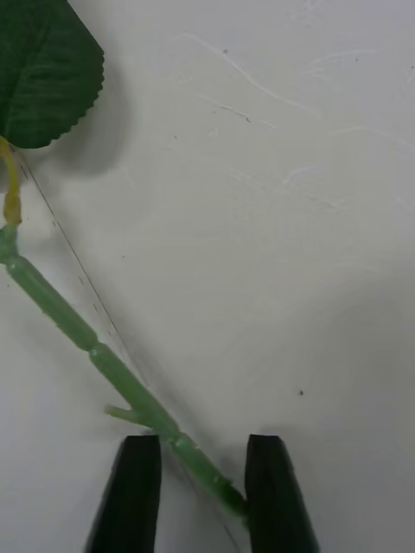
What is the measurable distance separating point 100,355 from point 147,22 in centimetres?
10.2

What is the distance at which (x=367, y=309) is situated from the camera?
109mm

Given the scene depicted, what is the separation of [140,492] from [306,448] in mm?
59

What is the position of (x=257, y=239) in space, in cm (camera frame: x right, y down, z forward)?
(1.6, -1.2, 10.7)

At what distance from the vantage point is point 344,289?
10.9 cm

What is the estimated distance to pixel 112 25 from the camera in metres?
0.103

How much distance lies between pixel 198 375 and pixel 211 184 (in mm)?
60

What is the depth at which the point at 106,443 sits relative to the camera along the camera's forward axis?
10.4 centimetres

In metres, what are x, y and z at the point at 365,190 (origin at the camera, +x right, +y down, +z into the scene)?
(0.052, -0.028, 0.109)

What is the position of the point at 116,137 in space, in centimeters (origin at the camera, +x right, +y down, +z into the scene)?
(-2.7, -4.3, 10.4)

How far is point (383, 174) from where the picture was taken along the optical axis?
0.358 ft

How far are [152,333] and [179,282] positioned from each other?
0.059ft

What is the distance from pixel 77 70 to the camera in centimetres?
8.3

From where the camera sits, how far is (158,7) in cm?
10.4

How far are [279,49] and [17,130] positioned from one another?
0.270 ft

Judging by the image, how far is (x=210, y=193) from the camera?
0.106 m

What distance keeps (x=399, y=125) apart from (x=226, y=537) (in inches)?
5.50

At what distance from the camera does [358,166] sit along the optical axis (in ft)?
0.356
